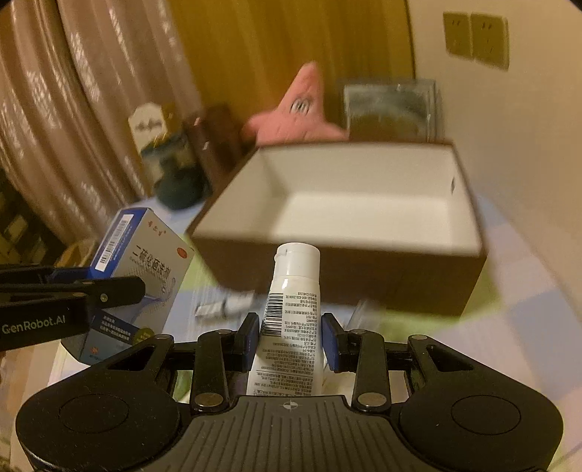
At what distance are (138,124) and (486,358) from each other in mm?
1369

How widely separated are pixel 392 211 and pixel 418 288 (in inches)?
8.33

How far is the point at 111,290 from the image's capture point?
0.442 ft

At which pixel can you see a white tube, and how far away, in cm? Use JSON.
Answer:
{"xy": [293, 293], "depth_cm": 13.6}

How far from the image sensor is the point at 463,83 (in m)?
0.390

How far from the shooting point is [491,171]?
1.310ft

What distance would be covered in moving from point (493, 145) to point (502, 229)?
146 millimetres

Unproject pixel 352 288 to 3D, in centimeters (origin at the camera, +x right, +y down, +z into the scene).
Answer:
(6.8, 5.7, 29.9)

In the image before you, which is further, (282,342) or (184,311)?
(184,311)

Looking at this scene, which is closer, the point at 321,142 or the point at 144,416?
the point at 144,416

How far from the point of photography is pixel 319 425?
0.157 ft

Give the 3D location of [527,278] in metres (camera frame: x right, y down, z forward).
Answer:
(0.341, 0.053, 0.291)

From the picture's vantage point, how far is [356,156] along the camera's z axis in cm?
44.4

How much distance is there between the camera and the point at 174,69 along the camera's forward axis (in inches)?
45.84

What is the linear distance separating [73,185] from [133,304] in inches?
72.54

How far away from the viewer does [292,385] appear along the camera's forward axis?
11.2 cm

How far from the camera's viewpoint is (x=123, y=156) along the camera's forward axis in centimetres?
136.4

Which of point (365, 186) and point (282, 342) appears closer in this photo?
point (282, 342)
